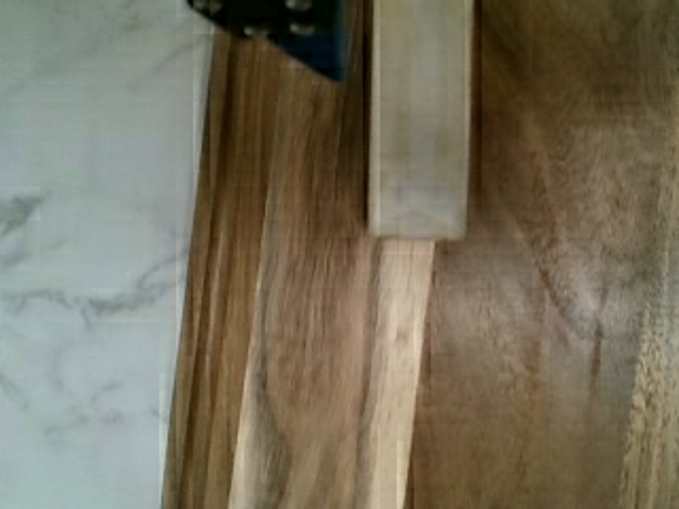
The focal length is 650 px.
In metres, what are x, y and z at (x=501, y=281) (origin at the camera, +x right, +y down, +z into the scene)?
(0.057, 0.009, 0.229)

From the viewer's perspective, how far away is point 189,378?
0.26 metres

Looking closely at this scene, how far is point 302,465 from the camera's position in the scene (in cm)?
24.6

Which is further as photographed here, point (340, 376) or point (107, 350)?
point (107, 350)

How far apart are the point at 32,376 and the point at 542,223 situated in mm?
217

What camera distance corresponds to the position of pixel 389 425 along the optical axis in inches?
9.40

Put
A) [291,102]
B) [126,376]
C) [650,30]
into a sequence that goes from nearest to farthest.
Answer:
1. [650,30]
2. [291,102]
3. [126,376]

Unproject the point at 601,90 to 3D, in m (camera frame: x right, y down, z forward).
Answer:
(0.090, -0.056, 0.219)

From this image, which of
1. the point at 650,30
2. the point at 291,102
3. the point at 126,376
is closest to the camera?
the point at 650,30

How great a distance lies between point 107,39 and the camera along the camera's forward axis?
27.6 cm

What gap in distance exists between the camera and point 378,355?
9.41 inches

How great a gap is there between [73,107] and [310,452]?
0.562 ft

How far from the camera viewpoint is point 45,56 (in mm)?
283

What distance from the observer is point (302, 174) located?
0.24m

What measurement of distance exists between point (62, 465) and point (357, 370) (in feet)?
0.45

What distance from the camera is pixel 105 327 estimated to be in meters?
0.28

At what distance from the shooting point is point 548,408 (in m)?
0.23

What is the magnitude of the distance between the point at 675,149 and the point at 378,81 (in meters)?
0.10

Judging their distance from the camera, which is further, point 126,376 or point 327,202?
point 126,376

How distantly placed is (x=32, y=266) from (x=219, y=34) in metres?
0.12

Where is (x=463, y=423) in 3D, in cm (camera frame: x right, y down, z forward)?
(4.5, 6.1, 23.3)

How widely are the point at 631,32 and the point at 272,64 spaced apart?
12.8 centimetres

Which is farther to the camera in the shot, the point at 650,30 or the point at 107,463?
the point at 107,463
